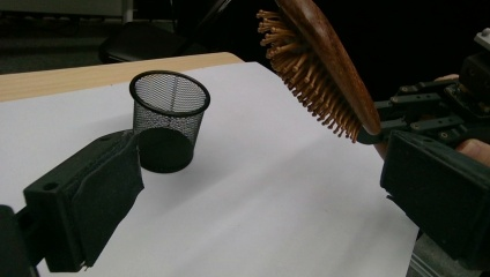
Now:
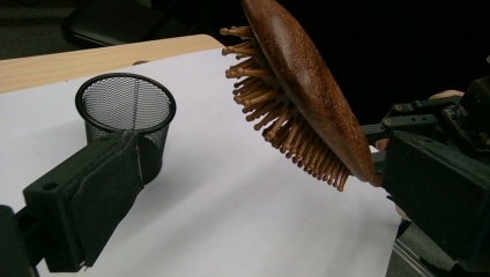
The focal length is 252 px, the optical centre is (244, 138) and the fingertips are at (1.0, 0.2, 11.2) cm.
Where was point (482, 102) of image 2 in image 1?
[475, 75]
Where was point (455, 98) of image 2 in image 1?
[456, 79]
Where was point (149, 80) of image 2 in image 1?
[187, 77]
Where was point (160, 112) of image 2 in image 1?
[194, 103]
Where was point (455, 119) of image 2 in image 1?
[456, 94]
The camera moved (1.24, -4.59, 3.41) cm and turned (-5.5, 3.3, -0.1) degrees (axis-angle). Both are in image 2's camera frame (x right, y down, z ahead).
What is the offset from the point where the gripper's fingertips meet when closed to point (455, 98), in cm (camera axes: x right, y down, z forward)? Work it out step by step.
Same point in image 1: (456, 79)
Lens distortion: small
With the camera's turn undone = (456, 79) rotated by (5.5, -3.3, 0.1) degrees = (438, 57)
Disparity in y = 57 - 98 = -41 px
Pixels from centre = 57 - 138 = -81 px
Depth = (focal length · move down - pixels from centre · move ahead) / disparity = (252 · (-4.59) - (-81) · 3.41) / (-41) = (-1156.68 - (-276.21)) / (-41) = -880.47 / (-41) = 21.5 cm
Right of the camera ≈ 18.3 cm
Down from the camera ≈ -3.5 cm
Offset = (right, down, depth) - fingertips = (18.3, -3.5, 21.5) - (1.0, 0.2, 11.2) = (17.3, -3.7, 10.3) cm
Would the fingertips close on that exact spot? no
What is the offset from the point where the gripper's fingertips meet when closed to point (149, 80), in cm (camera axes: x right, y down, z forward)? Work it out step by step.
Same point in image 1: (187, 77)
Lens distortion: small
With the camera's turn undone = (187, 77) rotated by (5.5, -3.3, 0.1) degrees = (170, 49)
Disparity in y = 49 - 80 = -31 px
Pixels from centre = 49 - 138 = -89 px
Depth = (focal length · move down - pixels from centre · move ahead) / disparity = (252 · (-4.59) - (-89) · 3.41) / (-31) = (-1156.68 - (-303.49)) / (-31) = -853.19 / (-31) = 27.5 cm
Right of the camera = (x - centre x) · depth / focal length = (149 - 244) · 27.5 / 252 = -10.4 cm
Down from the camera = (y - centre y) · depth / focal length = (80 - 138) · 27.5 / 252 = -6.3 cm
Offset = (right, down, depth) - fingertips = (-10.4, -6.3, 27.5) - (1.0, 0.2, 11.2) = (-11.4, -6.5, 16.3) cm
Would the fingertips close on that exact spot? no
